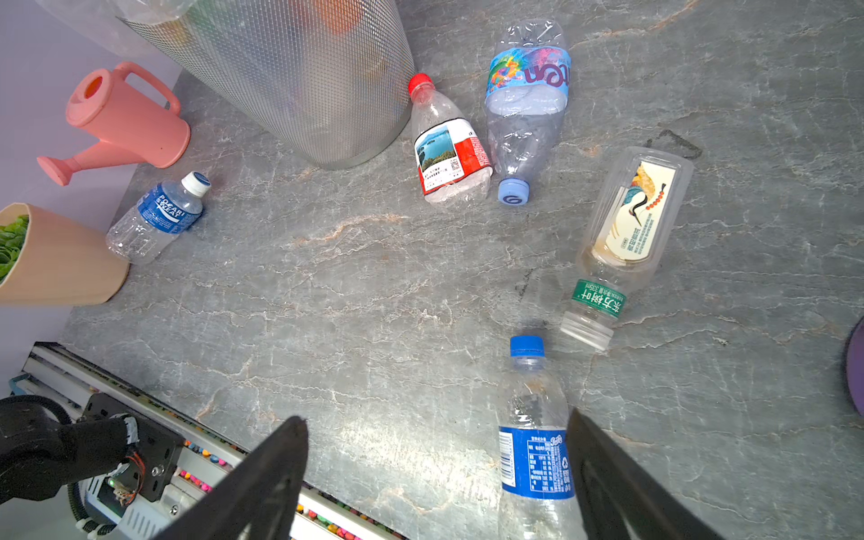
To point the jaws dead-on at the round grey bag-lined bin at (310, 64), how much should they move horizontally and vertically in the gripper frame?
(A) left 11.6 cm; down 11.5 cm (B) right 11.6 cm; down 11.5 cm (C) left 11.6 cm; up 11.5 cm (D) right 11.6 cm; up 11.5 cm
C
What's the camera's distance to the round grey bag-lined bin at (310, 64)?
(A) 27.8 cm (B) 16.2 cm
A
